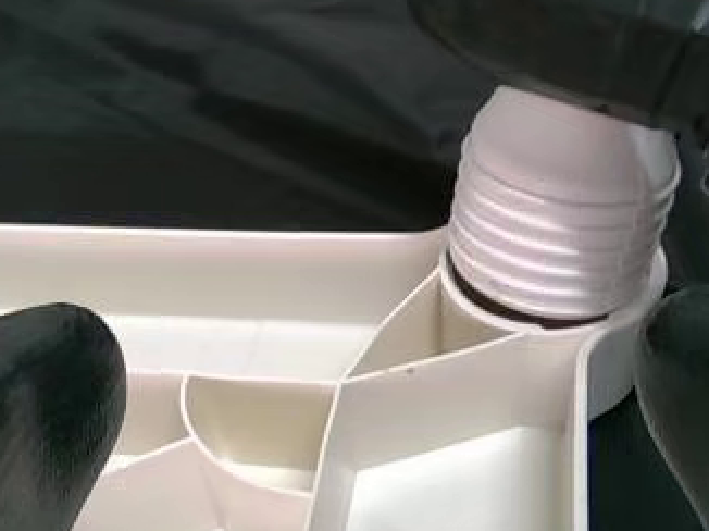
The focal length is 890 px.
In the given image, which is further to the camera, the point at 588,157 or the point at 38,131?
the point at 38,131

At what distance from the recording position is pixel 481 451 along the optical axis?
0.221 metres

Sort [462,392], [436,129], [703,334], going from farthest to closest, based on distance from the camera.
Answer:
[436,129]
[462,392]
[703,334]

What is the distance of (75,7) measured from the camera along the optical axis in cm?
50.4

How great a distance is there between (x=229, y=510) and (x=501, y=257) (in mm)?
89

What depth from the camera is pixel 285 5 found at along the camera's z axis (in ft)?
1.576

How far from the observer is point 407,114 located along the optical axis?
379 millimetres

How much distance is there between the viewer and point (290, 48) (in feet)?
1.431

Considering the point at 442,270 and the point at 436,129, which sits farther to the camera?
the point at 436,129

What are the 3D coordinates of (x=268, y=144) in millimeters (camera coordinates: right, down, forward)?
(-36, -49, 361)

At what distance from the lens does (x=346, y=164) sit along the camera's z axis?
34.5cm

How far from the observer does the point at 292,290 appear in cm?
27.1

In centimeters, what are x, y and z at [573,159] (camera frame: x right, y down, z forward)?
(4.8, -2.3, 20.1)

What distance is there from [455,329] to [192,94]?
0.215m

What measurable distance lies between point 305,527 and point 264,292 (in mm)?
95

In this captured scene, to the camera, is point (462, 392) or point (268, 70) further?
point (268, 70)

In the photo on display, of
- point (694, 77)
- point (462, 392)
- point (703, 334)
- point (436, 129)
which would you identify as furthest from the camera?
point (436, 129)

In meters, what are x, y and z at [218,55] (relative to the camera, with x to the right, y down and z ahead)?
(-0.068, -0.103, 0.436)

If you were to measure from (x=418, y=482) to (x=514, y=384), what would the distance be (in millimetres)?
33

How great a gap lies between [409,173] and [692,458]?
24.8cm

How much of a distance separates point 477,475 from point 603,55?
10.2cm

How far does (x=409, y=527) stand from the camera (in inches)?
8.12

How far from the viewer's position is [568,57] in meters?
0.178
